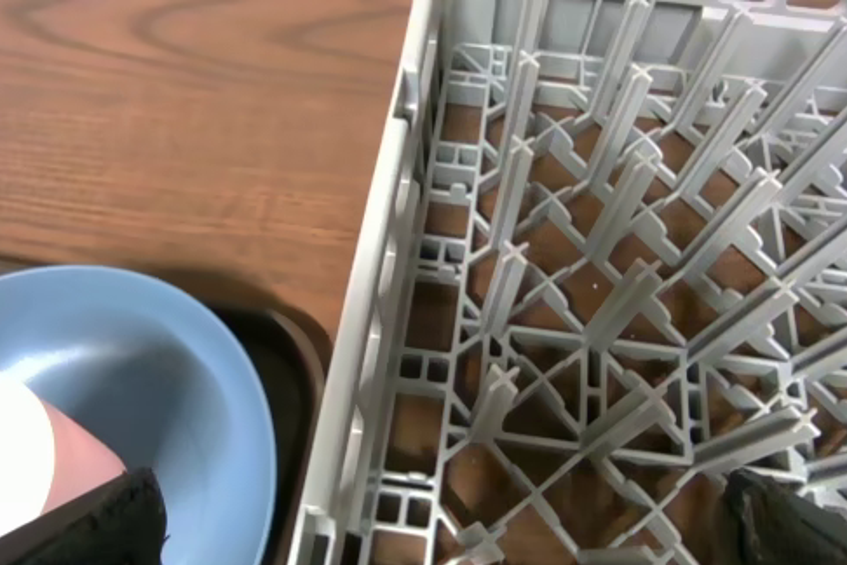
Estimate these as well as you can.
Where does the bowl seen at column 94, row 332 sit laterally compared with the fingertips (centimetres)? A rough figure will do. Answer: 17 centimeters left
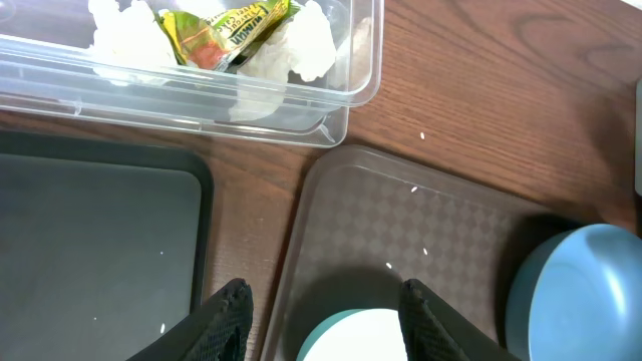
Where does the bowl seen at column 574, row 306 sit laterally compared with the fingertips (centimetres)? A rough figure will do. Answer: 27 centimeters right
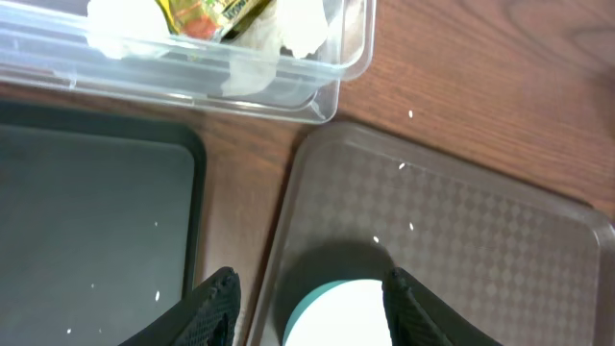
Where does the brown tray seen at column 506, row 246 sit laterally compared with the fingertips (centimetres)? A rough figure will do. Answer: 21 centimeters right
